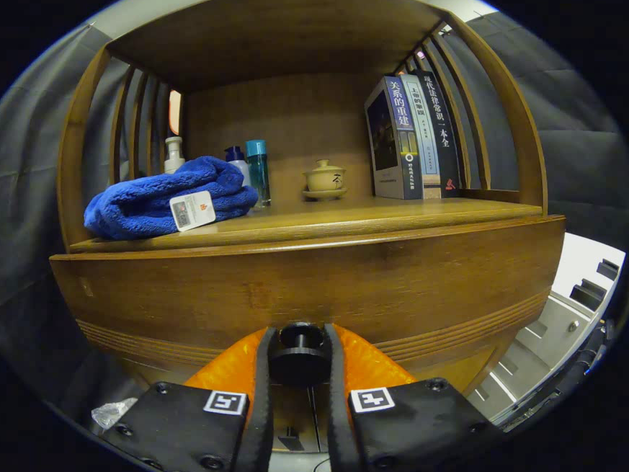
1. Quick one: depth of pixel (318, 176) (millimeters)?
I'd say 451mm.
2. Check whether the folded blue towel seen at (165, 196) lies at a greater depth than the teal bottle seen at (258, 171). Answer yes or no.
no
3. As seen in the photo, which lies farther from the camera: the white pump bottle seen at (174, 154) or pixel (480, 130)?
The white pump bottle seen at (174, 154) lies farther out.
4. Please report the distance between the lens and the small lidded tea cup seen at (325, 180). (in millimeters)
It's 452mm away.
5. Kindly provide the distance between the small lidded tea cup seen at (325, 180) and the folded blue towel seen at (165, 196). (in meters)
Around 0.319m, point to point.
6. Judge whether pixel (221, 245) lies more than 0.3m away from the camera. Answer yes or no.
no
